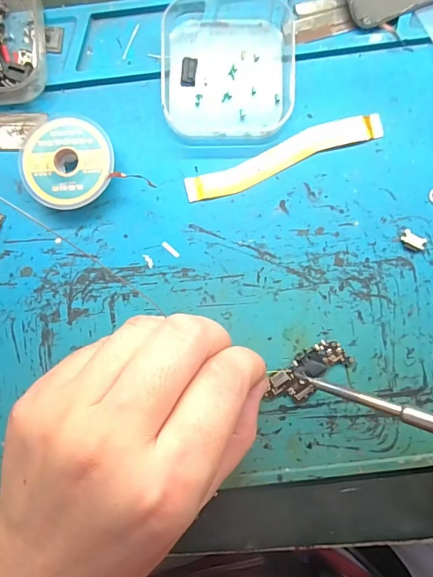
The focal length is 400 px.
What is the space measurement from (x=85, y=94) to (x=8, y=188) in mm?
63

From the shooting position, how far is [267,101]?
20.7 cm

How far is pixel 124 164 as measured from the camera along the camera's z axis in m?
0.202

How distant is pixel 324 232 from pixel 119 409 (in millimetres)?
134

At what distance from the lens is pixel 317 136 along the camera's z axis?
0.209 meters

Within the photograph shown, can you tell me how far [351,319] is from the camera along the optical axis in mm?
202

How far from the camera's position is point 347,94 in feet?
0.696

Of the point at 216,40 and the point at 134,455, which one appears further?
the point at 216,40

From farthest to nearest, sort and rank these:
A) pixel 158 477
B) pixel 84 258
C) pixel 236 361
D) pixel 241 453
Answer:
pixel 84 258
pixel 241 453
pixel 236 361
pixel 158 477

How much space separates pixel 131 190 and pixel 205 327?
9.3cm

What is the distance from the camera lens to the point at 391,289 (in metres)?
0.204

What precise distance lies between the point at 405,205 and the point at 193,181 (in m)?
0.107

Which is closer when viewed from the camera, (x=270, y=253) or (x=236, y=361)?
(x=236, y=361)

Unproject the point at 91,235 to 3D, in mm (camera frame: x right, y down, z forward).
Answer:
(-63, -27, 199)

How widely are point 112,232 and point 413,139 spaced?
0.520ft

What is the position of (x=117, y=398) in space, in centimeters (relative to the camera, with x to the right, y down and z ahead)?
(-3.3, 3.6, 12.9)

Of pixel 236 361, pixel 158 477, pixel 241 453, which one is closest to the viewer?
pixel 158 477

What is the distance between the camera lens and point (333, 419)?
0.197 m

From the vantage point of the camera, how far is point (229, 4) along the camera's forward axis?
0.209 metres

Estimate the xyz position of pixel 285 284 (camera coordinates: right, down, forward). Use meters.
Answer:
(0.034, -0.002, 0.202)

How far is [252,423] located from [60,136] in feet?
0.527

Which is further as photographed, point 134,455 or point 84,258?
point 84,258

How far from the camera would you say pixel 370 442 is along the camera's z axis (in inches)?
7.75
